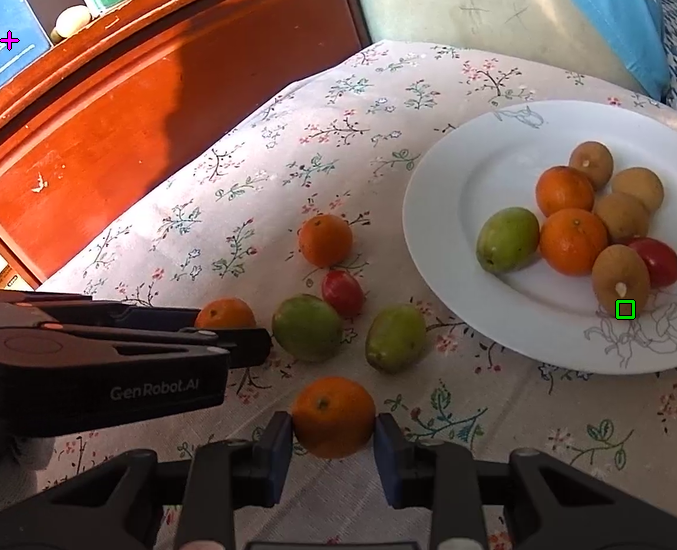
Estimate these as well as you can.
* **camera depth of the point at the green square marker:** 15.5 centimeters
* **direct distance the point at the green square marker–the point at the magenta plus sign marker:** 54.0 centimeters
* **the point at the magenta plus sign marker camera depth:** 30.4 centimeters
